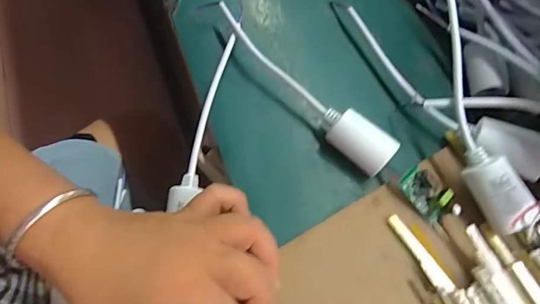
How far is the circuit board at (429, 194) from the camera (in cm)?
27.4
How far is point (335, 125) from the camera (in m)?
0.304
